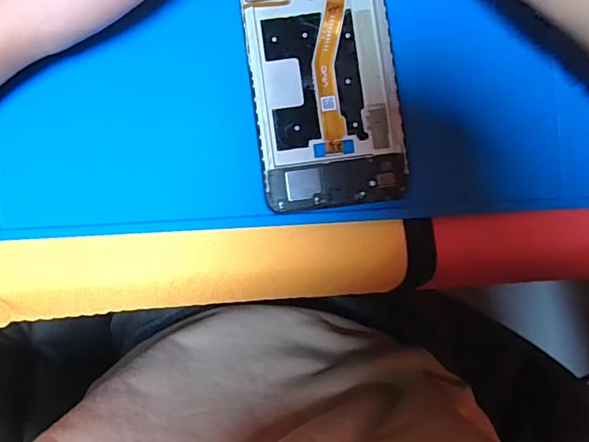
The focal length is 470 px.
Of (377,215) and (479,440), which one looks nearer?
(377,215)

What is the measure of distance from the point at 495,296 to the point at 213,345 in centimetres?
78.8

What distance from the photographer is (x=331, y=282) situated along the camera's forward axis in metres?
0.26

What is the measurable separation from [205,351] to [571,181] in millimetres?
276

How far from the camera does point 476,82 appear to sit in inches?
9.94

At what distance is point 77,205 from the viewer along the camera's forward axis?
233 mm

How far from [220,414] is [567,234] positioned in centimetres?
25.5

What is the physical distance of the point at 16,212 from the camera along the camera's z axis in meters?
0.22

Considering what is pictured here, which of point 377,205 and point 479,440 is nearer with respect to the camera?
point 377,205

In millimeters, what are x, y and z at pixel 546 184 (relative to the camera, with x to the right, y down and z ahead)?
(122, -20, 256)

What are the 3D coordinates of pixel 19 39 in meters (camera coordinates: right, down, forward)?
(-0.116, -0.077, 0.180)

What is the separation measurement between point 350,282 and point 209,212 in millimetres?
84

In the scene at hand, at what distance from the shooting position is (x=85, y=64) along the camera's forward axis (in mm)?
224

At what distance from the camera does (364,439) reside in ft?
1.21

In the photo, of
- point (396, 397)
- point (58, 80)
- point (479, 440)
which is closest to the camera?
point (58, 80)

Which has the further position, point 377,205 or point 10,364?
point 10,364

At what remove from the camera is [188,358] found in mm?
374

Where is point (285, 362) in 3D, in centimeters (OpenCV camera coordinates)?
(-1.1, 11.8, 41.6)

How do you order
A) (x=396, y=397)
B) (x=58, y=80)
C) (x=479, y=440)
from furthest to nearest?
(x=396, y=397) → (x=479, y=440) → (x=58, y=80)

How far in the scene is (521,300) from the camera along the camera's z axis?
1183mm

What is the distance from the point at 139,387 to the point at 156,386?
0.01 m

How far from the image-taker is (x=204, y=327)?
0.40m

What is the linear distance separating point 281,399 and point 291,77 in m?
0.26
